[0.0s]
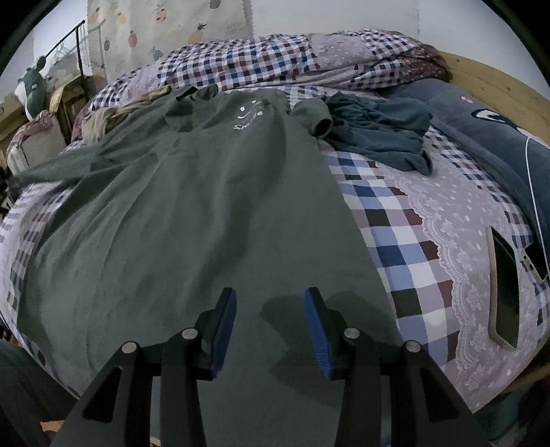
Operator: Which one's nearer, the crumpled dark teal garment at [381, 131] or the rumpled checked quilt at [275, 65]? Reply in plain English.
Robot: Out of the crumpled dark teal garment at [381, 131] and the rumpled checked quilt at [275, 65], closest to the camera is the crumpled dark teal garment.
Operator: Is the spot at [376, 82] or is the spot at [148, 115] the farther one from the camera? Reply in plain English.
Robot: Seen from the camera, of the spot at [376, 82] and the spot at [148, 115] the further one is the spot at [376, 82].
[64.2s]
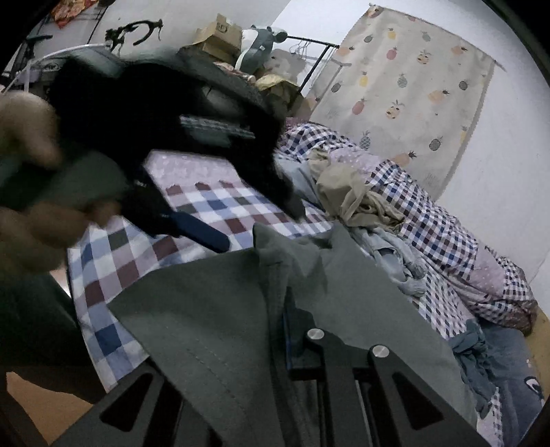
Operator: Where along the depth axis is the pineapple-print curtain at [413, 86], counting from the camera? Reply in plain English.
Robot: Measured from the camera, the pineapple-print curtain at [413, 86] is 917 millimetres away.
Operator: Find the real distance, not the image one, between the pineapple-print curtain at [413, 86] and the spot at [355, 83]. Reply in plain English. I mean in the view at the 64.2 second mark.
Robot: distance from the pineapple-print curtain at [413, 86] to the spot at [355, 83] is roughly 441 millimetres
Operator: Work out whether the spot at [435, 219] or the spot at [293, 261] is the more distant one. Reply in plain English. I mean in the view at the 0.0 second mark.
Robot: Measured from the camera, the farther of the spot at [435, 219] and the spot at [293, 261] is the spot at [435, 219].
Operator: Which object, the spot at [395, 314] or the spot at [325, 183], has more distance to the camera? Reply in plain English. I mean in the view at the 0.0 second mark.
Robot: Depth comparison of the spot at [395, 314] and the spot at [325, 183]: the farther is the spot at [325, 183].
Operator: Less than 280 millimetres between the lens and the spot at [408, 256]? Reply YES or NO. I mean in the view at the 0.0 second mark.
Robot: YES
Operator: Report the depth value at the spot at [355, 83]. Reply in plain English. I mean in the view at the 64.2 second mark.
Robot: The depth of the spot at [355, 83] is 1165 millimetres.
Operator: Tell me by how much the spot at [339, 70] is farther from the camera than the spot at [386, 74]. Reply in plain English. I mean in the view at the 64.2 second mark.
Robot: From the camera, the spot at [339, 70] is more distant than the spot at [386, 74] by 201 millimetres.
